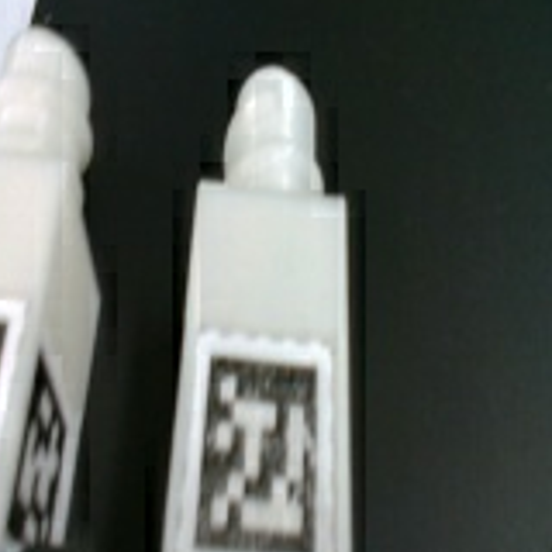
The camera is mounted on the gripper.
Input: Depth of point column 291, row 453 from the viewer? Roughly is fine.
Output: 9 cm
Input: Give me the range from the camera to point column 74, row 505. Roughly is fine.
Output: 12 cm
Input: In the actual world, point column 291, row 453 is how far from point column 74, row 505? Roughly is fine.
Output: 5 cm
